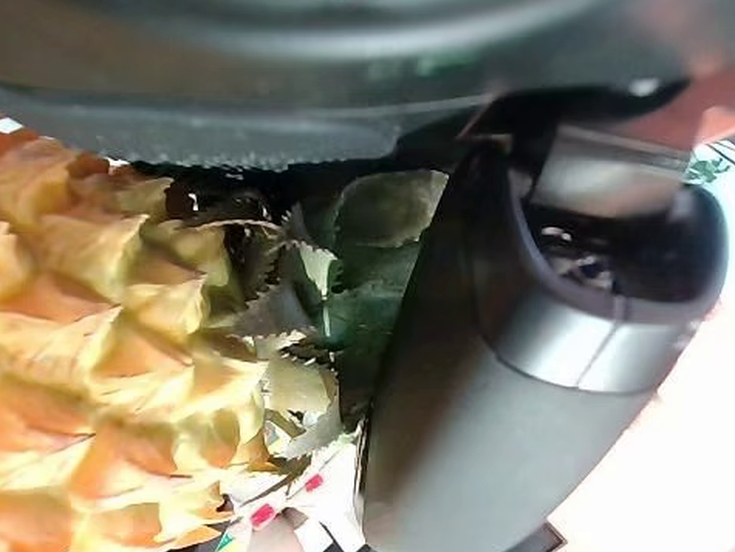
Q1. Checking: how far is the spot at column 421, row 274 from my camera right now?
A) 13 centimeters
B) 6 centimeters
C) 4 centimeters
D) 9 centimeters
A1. B) 6 centimeters

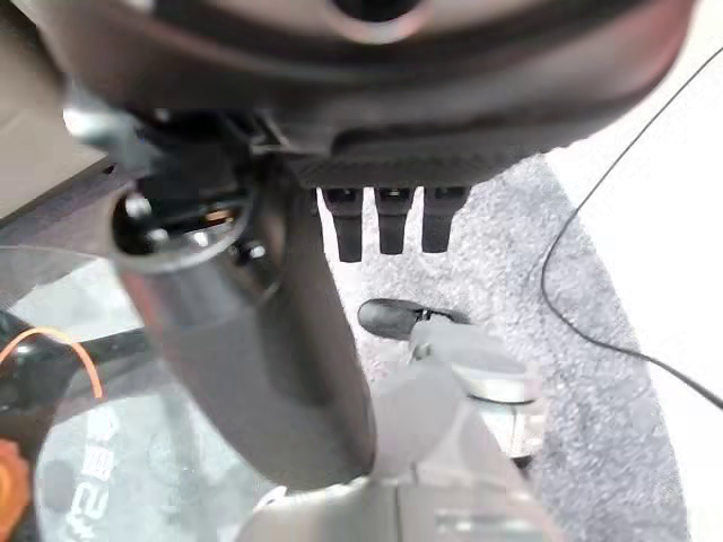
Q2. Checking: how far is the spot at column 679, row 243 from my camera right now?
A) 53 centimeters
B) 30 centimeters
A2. A) 53 centimeters

